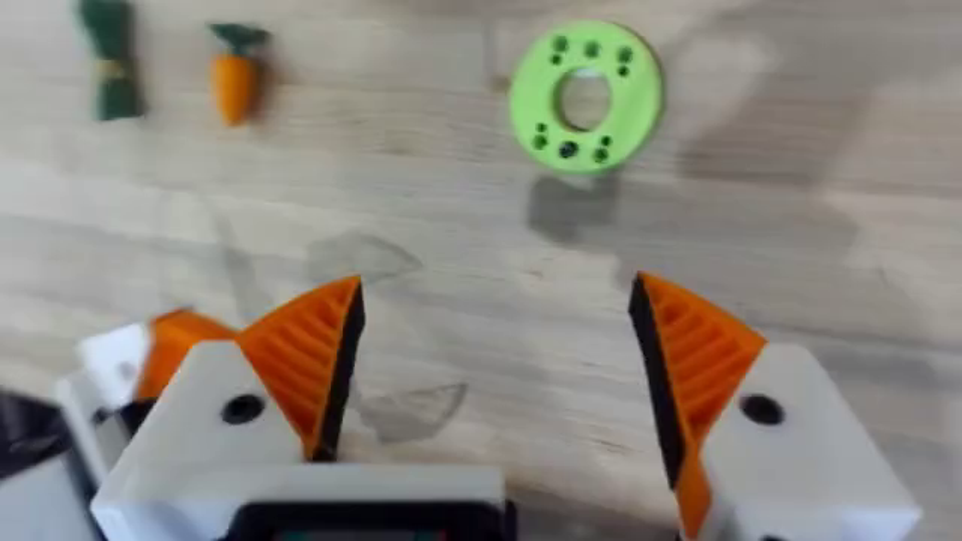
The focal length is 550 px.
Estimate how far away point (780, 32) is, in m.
0.30
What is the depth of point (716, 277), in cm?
34.6
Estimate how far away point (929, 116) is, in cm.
28.6
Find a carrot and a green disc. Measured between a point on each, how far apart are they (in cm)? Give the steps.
Carrot: pixel (235, 72), depth ~ 40.1 cm
Green disc: pixel (595, 45), depth ~ 32.0 cm
Difference across the image ~ 24.7 cm
Depth difference = 40.1 - 32.0 = 8.1 cm
Total distance = sqrt(difference across the image**2 + depth difference**2) = sqrt(24.7**2 + 8.1**2) = 26.0 cm
